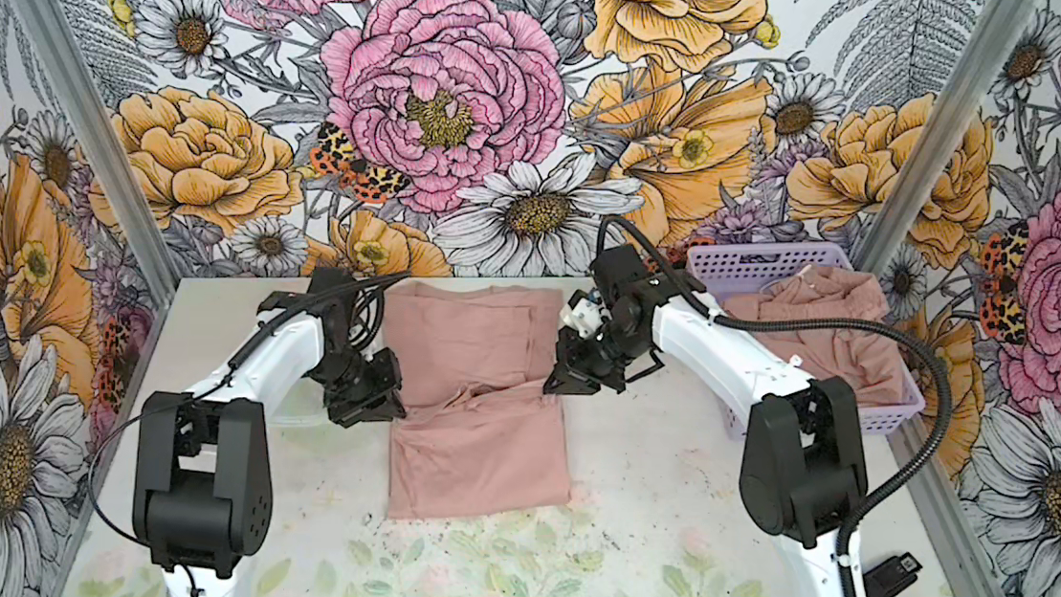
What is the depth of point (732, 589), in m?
0.902
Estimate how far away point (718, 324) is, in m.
0.715
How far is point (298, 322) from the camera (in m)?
0.714
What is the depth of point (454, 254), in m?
1.233
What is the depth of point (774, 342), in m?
1.106
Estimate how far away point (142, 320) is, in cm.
120.1
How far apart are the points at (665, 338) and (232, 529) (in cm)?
45.8
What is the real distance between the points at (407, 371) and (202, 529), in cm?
56.6
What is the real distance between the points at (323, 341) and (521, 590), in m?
0.402
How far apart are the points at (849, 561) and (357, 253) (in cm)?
87.7
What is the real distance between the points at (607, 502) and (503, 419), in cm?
17.9
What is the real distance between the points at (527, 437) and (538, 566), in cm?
17.0
